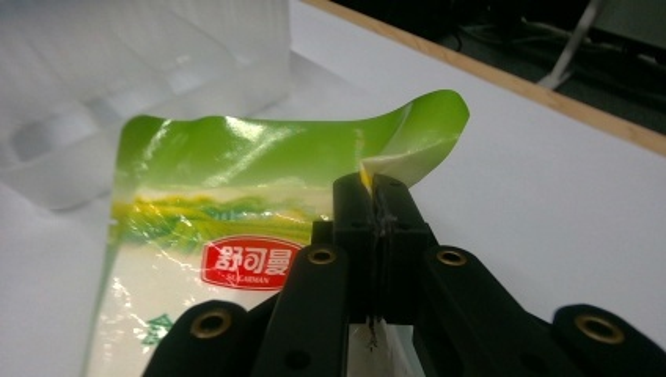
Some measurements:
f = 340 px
Tell me how far into the scene the spot at (536, 38) sits, measured from the camera.
1: 82.9cm
2: 42.0cm
3: 21.3cm
4: 163.6cm
-> 4
How do the spot at (454, 267) and the spot at (360, 71) compare, which is closer to the camera?
1: the spot at (454, 267)
2: the spot at (360, 71)
-> 1
How far is the spot at (368, 27) from where the picture was taken?
1: 14.0cm
2: 77.9cm
3: 44.0cm
4: 24.8cm
-> 3
What's the camera's distance to the spot at (462, 233)?
1: 98.0cm
2: 22.6cm
3: 47.1cm
4: 10.9cm
-> 2
